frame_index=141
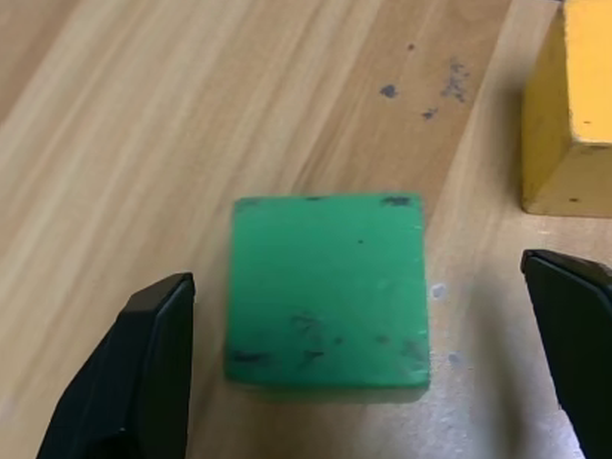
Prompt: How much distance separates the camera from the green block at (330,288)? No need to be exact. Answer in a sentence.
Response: It's 119 mm away.

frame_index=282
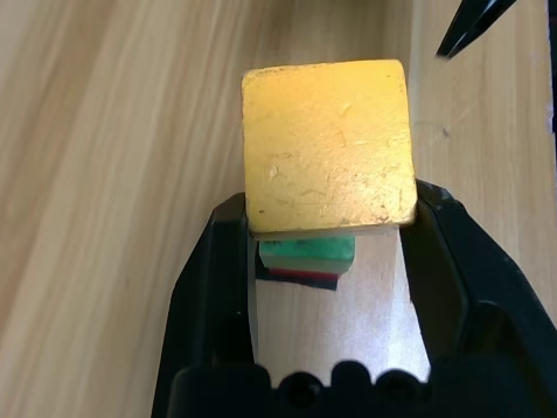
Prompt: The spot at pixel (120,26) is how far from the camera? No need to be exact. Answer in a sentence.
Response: I'd say 332 mm.

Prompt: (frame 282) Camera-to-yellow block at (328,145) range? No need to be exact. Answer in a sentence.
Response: The depth is 109 mm.

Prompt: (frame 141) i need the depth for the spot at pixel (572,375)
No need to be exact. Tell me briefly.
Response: Somewhere near 106 mm.

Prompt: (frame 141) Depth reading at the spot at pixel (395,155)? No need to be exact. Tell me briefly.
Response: Depth: 173 mm.

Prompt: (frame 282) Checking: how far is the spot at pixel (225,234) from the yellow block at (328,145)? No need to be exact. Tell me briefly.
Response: 32 mm

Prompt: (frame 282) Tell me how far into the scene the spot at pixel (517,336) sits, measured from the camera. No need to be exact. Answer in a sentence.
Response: The spot at pixel (517,336) sits about 76 mm away.

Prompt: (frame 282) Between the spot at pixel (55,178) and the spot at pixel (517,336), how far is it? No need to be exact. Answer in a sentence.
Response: I get 295 mm.

